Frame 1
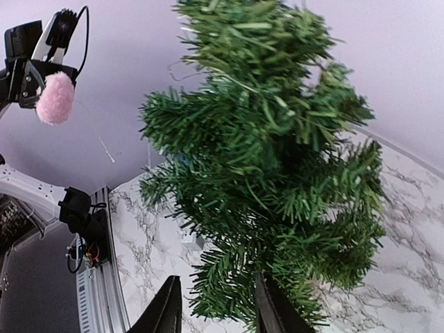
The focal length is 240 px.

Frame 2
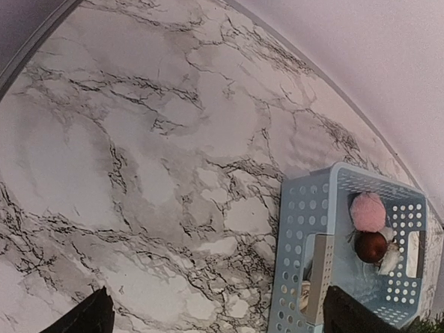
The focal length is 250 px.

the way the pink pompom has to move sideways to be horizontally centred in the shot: left.
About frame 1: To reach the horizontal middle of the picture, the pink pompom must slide right.
